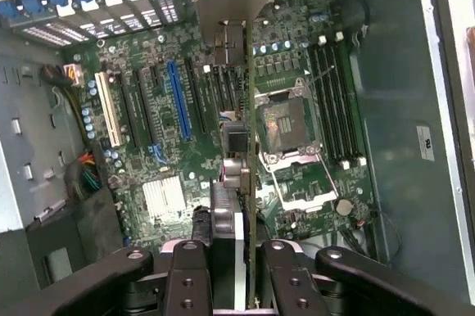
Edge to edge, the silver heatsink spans 1.7 inches.
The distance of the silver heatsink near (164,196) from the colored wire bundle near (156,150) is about 2.2 inches.
